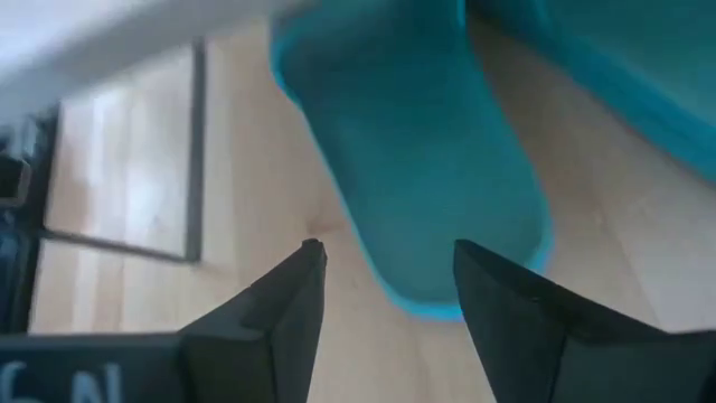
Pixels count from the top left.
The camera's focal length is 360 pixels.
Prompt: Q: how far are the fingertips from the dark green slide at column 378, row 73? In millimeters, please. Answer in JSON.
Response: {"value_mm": 145}

